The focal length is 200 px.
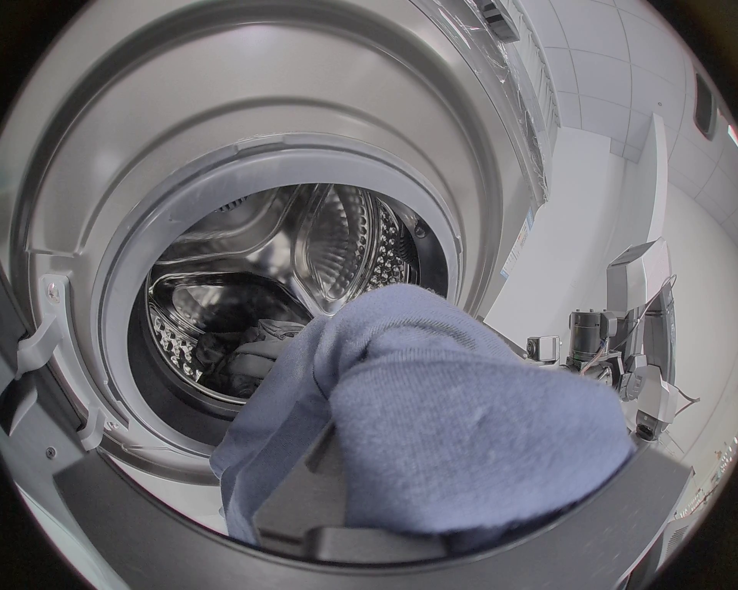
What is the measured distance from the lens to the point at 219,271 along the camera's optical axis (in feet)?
1.039

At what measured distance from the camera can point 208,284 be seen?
324 mm

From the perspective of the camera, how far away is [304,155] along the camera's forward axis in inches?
2.86

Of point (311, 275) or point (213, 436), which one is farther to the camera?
point (311, 275)

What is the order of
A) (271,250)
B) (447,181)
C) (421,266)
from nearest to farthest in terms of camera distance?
(447,181)
(421,266)
(271,250)

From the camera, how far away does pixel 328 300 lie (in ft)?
1.674

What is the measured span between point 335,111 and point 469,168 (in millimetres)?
114

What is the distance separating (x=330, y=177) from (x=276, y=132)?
32 mm

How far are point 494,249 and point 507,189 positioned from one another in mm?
74

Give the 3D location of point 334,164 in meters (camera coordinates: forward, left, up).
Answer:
(0.081, 0.015, 0.060)

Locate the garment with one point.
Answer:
[461, 415]

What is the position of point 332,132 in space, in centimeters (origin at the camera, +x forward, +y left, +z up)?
(7.8, 1.7, 7.7)

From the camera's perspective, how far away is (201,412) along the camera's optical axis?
0.159 metres

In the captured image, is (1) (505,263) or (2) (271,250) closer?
(1) (505,263)

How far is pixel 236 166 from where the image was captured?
62 millimetres

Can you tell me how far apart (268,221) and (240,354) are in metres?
0.237

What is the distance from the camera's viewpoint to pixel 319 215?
1.243 feet

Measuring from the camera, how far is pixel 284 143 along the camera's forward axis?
68 mm
